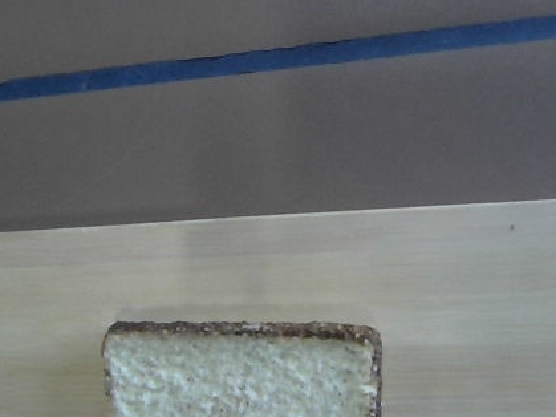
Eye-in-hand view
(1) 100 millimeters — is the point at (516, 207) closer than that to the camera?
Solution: no
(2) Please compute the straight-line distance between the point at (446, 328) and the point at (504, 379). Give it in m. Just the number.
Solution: 0.03
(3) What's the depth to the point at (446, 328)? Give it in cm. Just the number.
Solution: 24
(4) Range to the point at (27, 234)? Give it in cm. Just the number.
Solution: 28
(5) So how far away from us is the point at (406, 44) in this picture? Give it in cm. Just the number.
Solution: 26
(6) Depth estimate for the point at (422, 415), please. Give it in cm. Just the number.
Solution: 24
